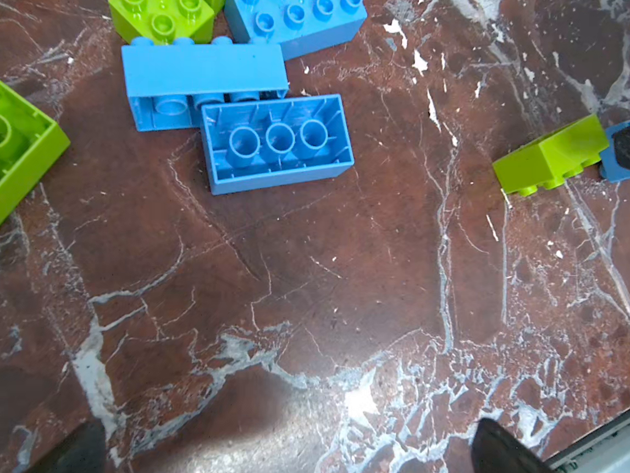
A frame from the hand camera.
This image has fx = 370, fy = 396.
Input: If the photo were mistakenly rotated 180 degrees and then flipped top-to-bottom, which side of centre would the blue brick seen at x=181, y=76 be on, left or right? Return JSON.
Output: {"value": "right"}
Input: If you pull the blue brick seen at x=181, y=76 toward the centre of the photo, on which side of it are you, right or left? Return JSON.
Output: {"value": "right"}
